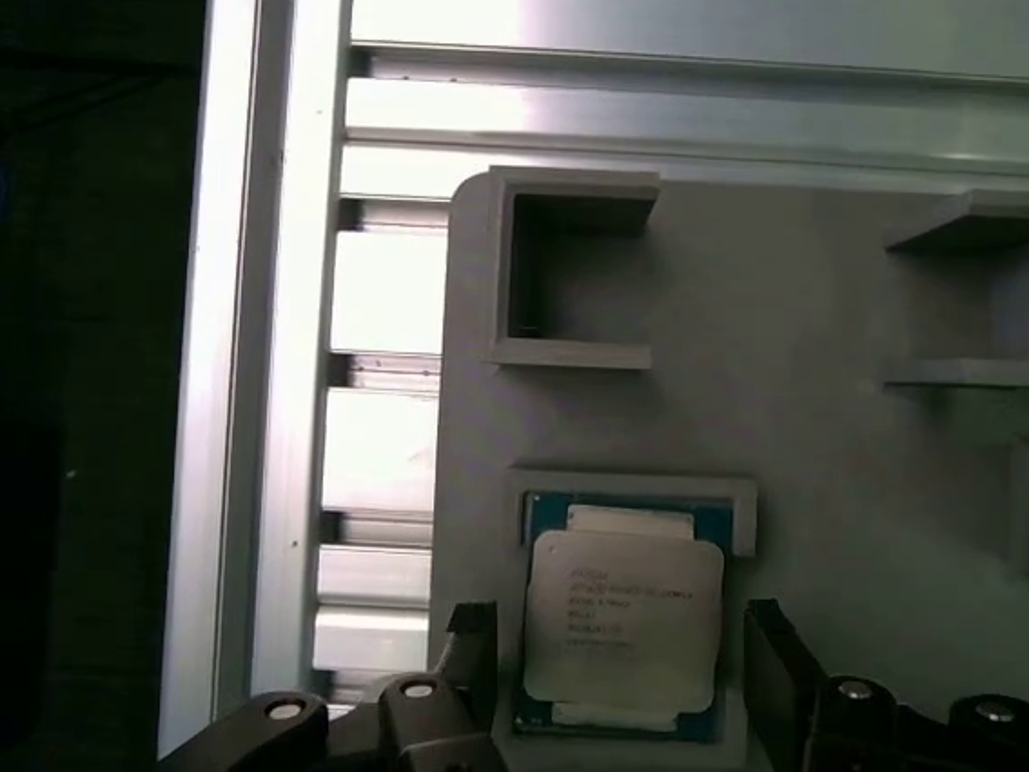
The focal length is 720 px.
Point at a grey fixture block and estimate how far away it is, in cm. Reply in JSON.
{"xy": [1019, 278], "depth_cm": 16.5}
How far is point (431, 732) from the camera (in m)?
0.094
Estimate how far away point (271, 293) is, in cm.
18.5
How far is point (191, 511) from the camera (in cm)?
18.1
